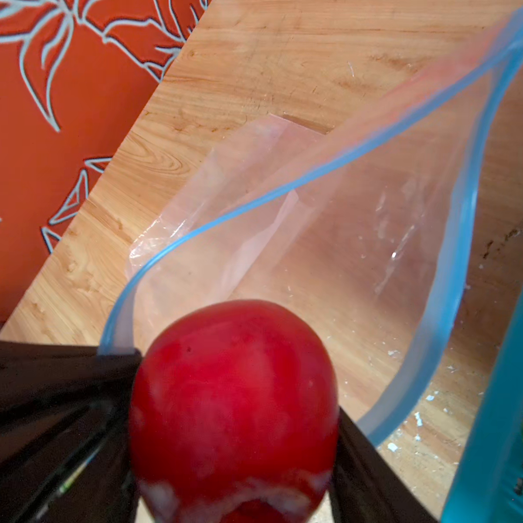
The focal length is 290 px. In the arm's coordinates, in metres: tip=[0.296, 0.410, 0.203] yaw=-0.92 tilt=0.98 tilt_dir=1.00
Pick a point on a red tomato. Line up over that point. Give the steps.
Red tomato: pixel (235, 385)
Spot straight below the gripper: (232, 419)
Gap right in the picture ≈ 0.017 m
Gap up in the picture ≈ 0.009 m
Picture right, in the arm's axes = (cos(yaw), sin(yaw)) = (cos(-0.92), sin(-0.92)) = (0.606, -0.796)
Picture up, in the arm's axes = (-sin(yaw), cos(yaw)) = (0.796, 0.606)
Move = gap right × picture right + gap up × picture up = 0.017 × (0.606, -0.796) + 0.009 × (0.796, 0.606) = (0.017, -0.008) m
Target = tip + move = (0.296, 0.410) + (0.017, -0.008) = (0.313, 0.402) m
Distance to move = √(0.017² + (-0.008)²) = 0.019 m
Lined up already (within 0.02 m)? 0.019 < 0.02, so yes
